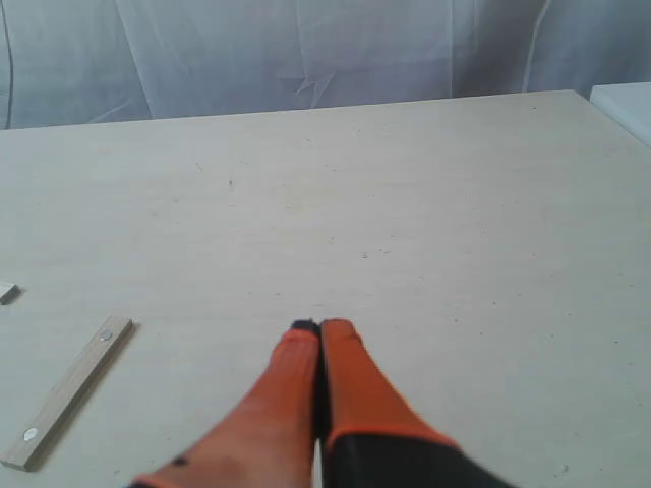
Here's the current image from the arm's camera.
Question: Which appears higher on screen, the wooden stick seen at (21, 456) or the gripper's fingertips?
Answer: The gripper's fingertips

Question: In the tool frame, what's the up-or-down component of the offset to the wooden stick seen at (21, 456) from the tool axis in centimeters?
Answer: Down by 15.4 cm

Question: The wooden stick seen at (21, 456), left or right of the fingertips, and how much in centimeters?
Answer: Left by 17.1 cm

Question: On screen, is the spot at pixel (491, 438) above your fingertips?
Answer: No

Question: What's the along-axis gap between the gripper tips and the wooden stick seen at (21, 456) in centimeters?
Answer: 12.4 cm

